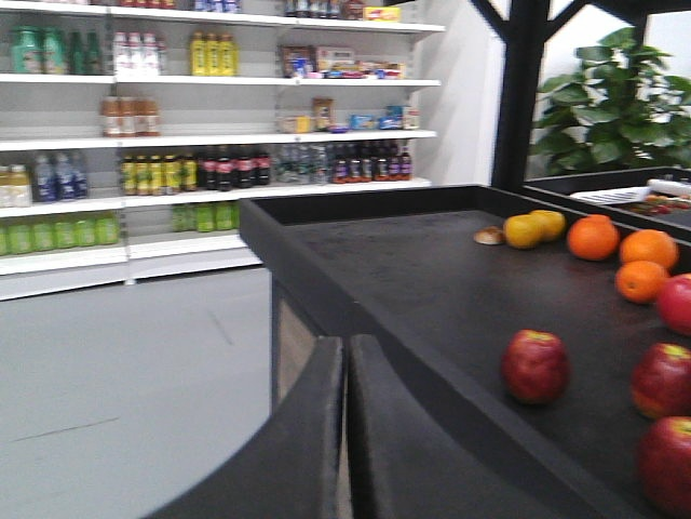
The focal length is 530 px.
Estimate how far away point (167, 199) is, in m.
2.716
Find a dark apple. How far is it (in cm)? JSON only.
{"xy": [536, 367], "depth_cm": 57.4}
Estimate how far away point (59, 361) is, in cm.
197.3
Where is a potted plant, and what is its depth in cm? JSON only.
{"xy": [615, 114], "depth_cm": 263.0}
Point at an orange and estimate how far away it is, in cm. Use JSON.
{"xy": [641, 278], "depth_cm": 87.6}
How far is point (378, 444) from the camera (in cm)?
7.6
